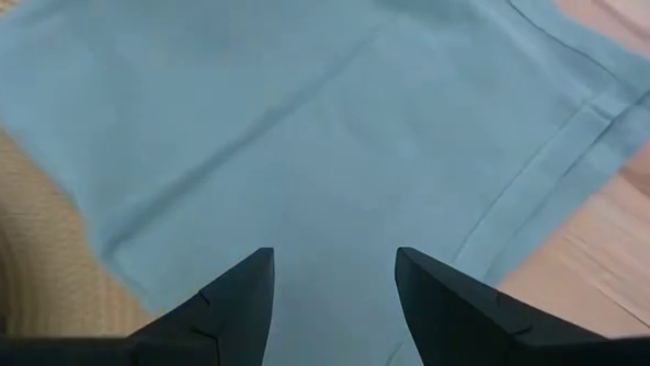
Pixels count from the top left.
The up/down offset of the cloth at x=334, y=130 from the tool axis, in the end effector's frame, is 0.03 meters up.
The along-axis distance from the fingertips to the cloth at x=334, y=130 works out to 0.07 meters.
